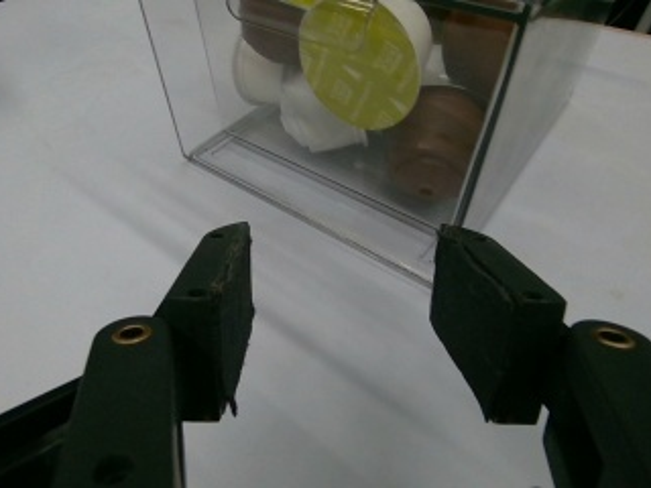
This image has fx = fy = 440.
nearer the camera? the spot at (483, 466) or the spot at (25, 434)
The spot at (25, 434).
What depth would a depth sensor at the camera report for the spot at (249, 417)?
5.9 in.
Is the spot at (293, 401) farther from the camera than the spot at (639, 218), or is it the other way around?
The spot at (639, 218).
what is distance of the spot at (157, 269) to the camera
7.5 in.
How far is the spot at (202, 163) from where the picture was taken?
9.3 in.
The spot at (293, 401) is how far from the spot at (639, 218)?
7.2 in.
